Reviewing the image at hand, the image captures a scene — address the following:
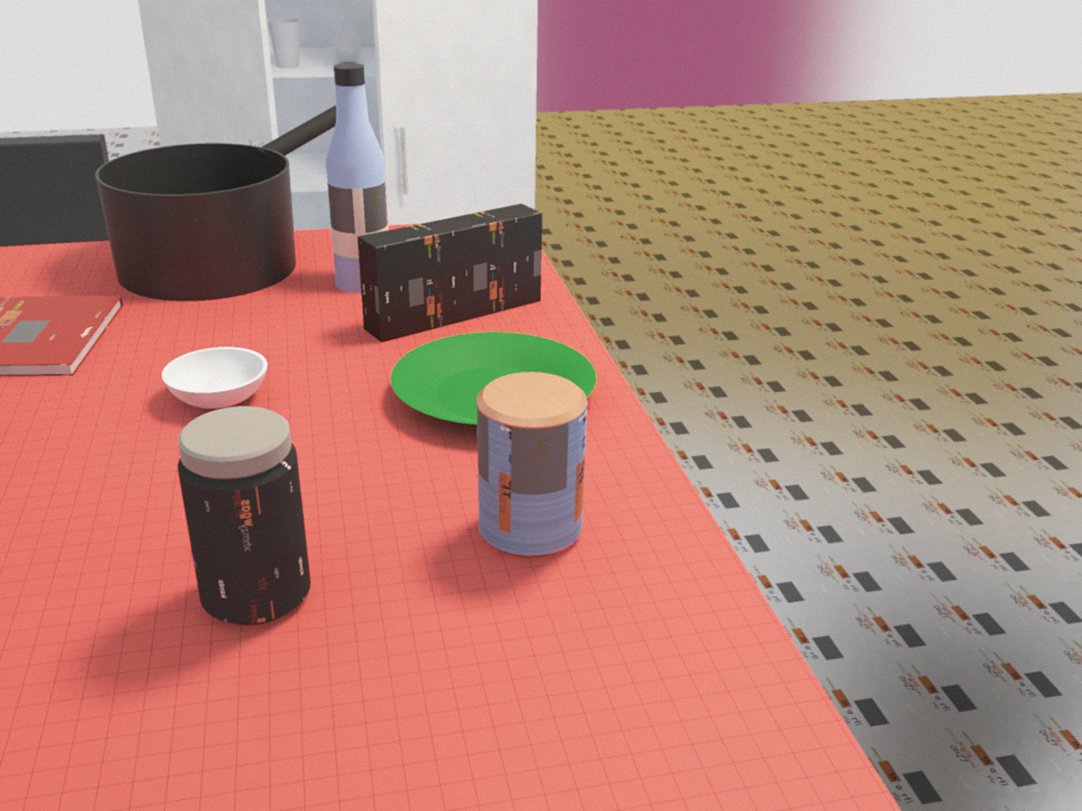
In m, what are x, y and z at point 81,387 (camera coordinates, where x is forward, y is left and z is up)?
(0.950, 0.407, 0.016)

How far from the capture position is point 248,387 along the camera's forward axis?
0.904 meters

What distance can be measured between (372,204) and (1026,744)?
1378mm

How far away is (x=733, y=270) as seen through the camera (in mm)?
3581

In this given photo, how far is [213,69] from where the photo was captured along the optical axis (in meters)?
2.200

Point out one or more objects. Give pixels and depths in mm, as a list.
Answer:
- bottle (353, 177): 1089 mm
- jar (244, 514): 628 mm

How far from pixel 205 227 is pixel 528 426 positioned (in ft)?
1.826

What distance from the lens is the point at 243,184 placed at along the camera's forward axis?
1256mm

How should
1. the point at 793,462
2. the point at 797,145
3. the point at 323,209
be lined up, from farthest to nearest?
the point at 797,145
the point at 323,209
the point at 793,462

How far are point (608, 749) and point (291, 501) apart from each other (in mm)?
237

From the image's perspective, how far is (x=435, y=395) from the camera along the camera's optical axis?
0.938 meters

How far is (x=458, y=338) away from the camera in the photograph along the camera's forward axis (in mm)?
1004

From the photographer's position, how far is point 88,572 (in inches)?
28.26

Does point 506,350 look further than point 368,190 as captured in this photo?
No

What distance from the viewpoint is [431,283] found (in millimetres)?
1046

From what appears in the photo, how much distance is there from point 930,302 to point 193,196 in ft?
9.142

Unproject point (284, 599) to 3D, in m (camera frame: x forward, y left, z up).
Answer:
(0.669, 0.160, -0.121)

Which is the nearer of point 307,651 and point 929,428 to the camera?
point 307,651
